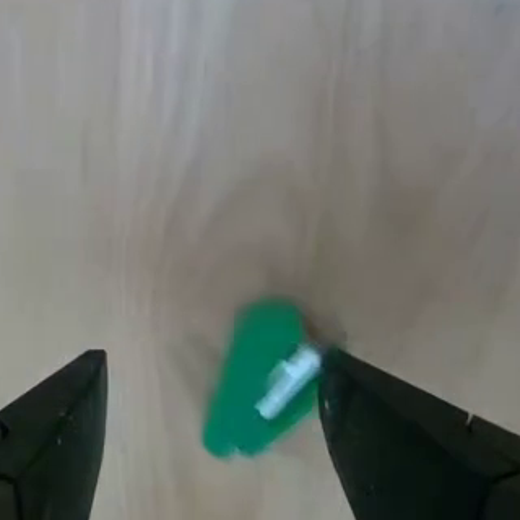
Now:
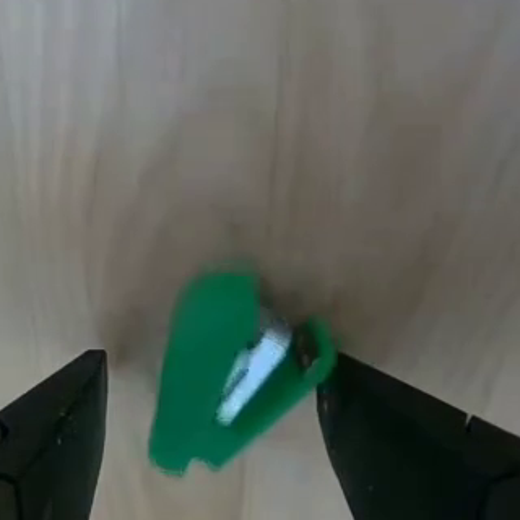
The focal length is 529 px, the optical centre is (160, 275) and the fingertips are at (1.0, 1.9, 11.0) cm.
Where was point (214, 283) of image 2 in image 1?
[257, 310]
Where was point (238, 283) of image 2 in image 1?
[276, 310]
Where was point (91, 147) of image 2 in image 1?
[172, 201]
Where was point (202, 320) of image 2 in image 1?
[246, 334]
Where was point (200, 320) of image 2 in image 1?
[244, 335]
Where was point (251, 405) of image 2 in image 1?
[288, 405]
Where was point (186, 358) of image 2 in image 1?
[234, 365]
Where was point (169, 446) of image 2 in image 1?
[220, 435]
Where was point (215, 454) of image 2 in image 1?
[255, 442]
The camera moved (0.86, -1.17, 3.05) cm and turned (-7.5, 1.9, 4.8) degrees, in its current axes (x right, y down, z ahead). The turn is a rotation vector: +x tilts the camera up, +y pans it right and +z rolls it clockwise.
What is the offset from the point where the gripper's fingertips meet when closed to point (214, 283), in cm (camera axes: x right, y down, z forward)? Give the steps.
In image 1: (257, 310)
Lens distortion: small
With the camera's turn undone = (257, 310) rotated by (7.5, -1.9, -4.8) degrees = (239, 233)
Disparity in y = 233 − 283 = -50 px
Pixels from centre = 233 − 275 = -42 px
Depth = (focal length × move down − pixels from centre × move ahead) ÷ disparity = (529 × (-1.17) − (-42) × 3.05) ÷ (-50) = (-618.93 − (-128.1)) ÷ (-50) = -490.83 ÷ (-50) = 9.8 cm
Right of the camera = (x − centre x) × depth ÷ focal length = (214 − 160) × 9.8 ÷ 529 = 1.0 cm
Down from the camera = (y − centre y) × depth ÷ focal length = (283 − 275) × 9.8 ÷ 529 = 0.1 cm
From the fingertips = (right, down, depth) − fingertips = (1.0, 0.1, 9.8) − (1.0, 1.9, 11.0) = (0.0, -1.8, -1.2) cm
Between the fingers? no
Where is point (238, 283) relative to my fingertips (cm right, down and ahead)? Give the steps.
In image 1: (276, 310)
Lens distortion: small
With the camera's turn undone = (276, 310) rotated by (7.5, -1.9, -4.8) degrees = (257, 232)
Disparity in y = 232 − 283 = -51 px
Pixels from centre = 232 − 275 = -43 px
Depth = (focal length × move down − pixels from centre × move ahead) ÷ disparity = (529 × (-1.17) − (-43) × 3.05) ÷ (-51) = (-618.93 − (-131.15)) ÷ (-51) = -487.78 ÷ (-51) = 9.6 cm
Right of the camera = (x − centre x) × depth ÷ focal length = (238 − 160) × 9.6 ÷ 529 = 1.4 cm
Down from the camera = (y − centre y) × depth ÷ focal length = (283 − 275) × 9.6 ÷ 529 = 0.1 cm
From the fingertips = (right, down, depth) − fingertips = (1.4, 0.1, 9.6) − (1.0, 1.9, 11.0) = (0.4, -1.8, -1.4) cm
Between the fingers? no
